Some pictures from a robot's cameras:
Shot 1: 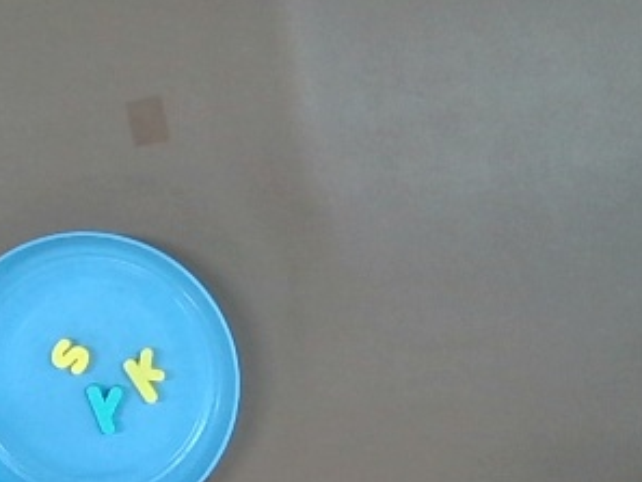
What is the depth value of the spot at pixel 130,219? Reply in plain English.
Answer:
I'd say 21.6 inches.
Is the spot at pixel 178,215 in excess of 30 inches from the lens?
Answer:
No
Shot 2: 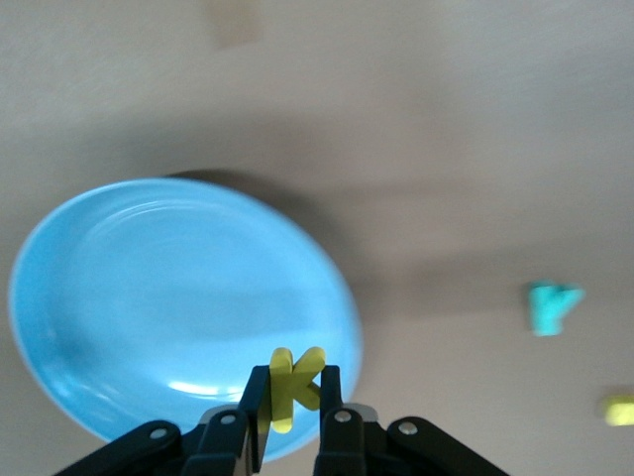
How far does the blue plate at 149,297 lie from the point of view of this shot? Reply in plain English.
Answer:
Approximately 9.0 inches.
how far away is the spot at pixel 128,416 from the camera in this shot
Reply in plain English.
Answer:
The depth is 10.1 inches.
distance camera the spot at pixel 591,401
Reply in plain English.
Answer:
10.0 inches from the camera.
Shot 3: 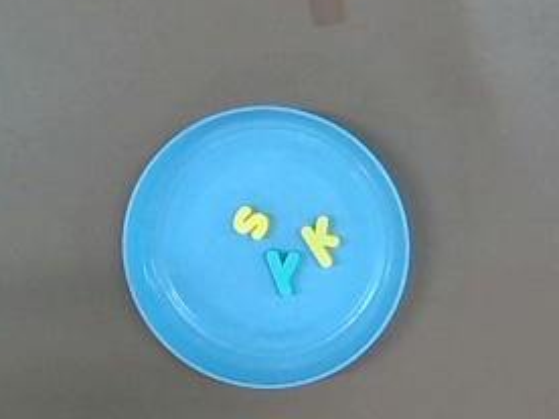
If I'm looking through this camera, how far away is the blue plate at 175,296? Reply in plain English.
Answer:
Roughly 22.5 inches.
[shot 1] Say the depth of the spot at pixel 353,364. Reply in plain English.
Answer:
Its depth is about 22.4 inches.
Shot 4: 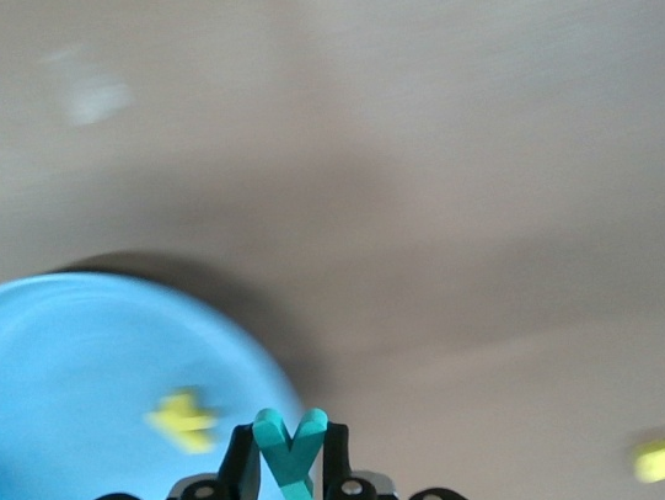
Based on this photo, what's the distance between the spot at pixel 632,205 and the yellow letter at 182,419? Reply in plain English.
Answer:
9.2 inches or so.
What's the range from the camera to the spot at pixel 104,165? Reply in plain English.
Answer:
About 8.3 inches from the camera.
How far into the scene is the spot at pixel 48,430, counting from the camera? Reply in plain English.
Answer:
The depth is 9.5 inches.
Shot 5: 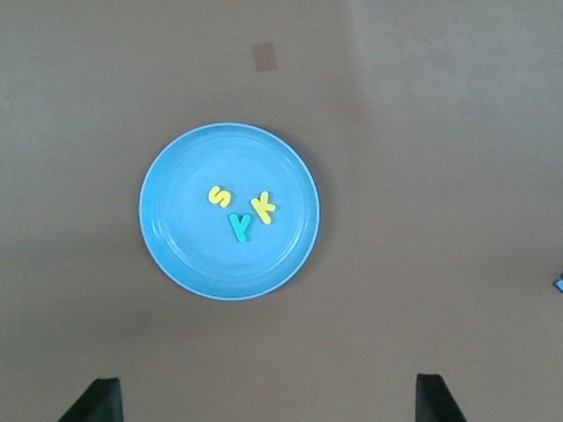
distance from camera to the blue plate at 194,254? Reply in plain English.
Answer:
22.6 inches, roughly.
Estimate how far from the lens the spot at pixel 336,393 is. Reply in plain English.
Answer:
Roughly 23.7 inches.
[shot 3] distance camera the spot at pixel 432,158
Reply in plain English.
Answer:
It's roughly 21.7 inches from the lens.
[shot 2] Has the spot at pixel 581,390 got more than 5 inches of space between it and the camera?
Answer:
Yes
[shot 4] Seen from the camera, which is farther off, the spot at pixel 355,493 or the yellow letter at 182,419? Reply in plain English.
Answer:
I'd go with the yellow letter at 182,419.
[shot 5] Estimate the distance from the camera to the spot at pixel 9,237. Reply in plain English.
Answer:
I'd estimate 23.0 inches.
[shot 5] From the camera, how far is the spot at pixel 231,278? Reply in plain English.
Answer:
The spot at pixel 231,278 sits about 22.6 inches away.
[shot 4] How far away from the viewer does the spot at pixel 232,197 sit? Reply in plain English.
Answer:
That's 8.4 inches.
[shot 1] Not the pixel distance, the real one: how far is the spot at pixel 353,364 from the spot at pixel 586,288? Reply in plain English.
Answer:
About 6.5 inches.
